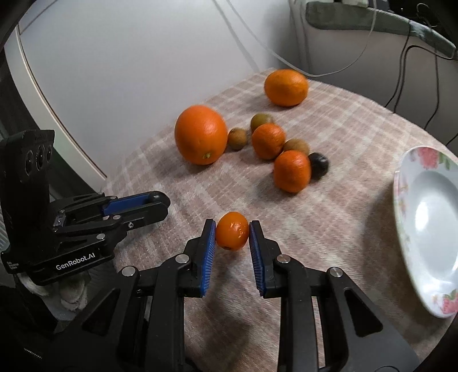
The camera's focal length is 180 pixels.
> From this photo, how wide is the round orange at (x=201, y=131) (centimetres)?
6.0 centimetres
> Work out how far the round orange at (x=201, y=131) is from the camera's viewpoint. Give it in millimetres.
Depth: 177 millimetres.
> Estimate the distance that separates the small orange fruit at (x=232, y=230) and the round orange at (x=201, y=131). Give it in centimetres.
approx 11.0 centimetres
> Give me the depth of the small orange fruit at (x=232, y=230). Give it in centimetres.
Looks like 11.4 centimetres.
